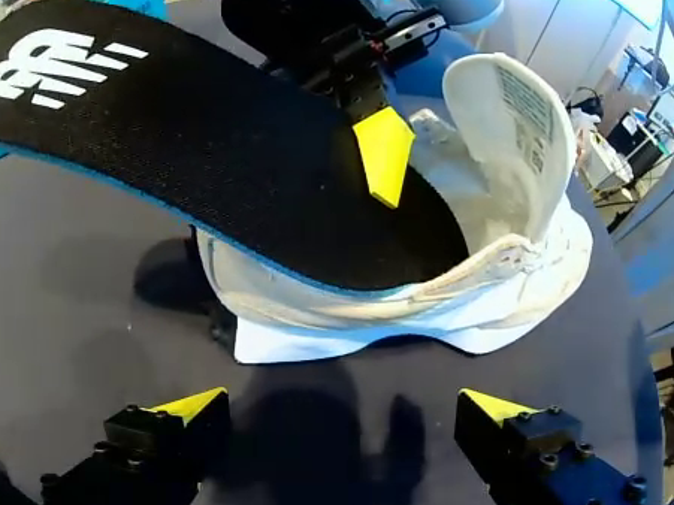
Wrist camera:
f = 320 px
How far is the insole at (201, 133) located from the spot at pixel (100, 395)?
It comes to 192 millimetres.
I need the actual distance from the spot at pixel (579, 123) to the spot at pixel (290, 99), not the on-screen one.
They're about 2444 millimetres apart.
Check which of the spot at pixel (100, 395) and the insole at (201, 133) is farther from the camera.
The spot at pixel (100, 395).
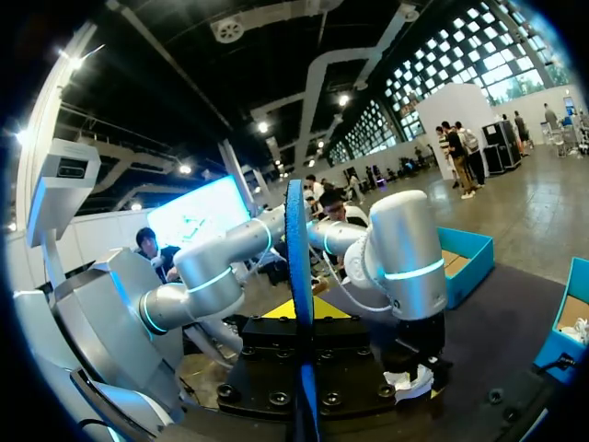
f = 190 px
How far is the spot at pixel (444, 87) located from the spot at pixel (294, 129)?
It comes to 5219 millimetres.
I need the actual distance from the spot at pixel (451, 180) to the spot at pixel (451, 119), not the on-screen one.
They're about 1893 millimetres apart.
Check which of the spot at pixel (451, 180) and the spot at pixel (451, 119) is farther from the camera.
The spot at pixel (451, 180).
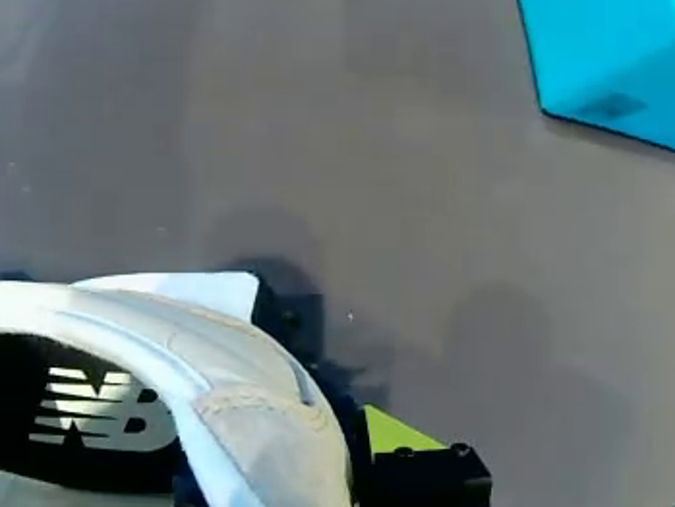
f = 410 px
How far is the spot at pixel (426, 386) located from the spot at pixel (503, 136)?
It comes to 171 millimetres.
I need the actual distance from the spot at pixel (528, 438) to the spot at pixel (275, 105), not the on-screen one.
They're about 280 millimetres apart.
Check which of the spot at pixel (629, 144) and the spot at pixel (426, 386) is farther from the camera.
The spot at pixel (629, 144).
